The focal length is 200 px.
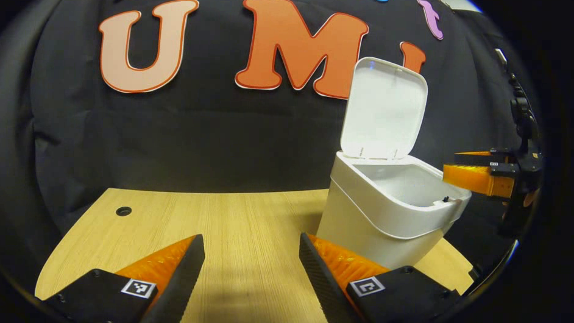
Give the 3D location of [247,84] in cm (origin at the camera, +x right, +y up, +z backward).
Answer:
(-9.4, 22.1, -44.8)

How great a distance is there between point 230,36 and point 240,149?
353mm

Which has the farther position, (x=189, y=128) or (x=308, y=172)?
(x=308, y=172)

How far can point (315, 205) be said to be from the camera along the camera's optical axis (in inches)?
25.51

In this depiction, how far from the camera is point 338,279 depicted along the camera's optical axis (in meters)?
0.087

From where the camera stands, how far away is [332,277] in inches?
3.49

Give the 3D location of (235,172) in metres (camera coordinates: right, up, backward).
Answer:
(-0.158, -0.040, -0.587)

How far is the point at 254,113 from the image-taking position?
1.635ft

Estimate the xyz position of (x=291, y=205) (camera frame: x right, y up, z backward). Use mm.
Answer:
(19, -164, -634)

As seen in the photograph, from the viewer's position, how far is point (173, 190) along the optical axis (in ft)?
1.859

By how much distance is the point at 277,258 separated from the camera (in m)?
0.425

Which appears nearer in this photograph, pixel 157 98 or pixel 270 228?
pixel 157 98

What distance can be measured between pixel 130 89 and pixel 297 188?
0.639m

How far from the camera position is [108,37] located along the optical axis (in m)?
0.233

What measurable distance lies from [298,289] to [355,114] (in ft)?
1.353

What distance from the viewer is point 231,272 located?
36.1cm

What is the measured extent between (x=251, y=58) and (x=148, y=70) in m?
0.263

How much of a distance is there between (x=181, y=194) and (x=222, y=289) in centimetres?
40.2

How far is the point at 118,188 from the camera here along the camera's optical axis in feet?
1.615

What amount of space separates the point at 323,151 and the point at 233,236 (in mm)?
403
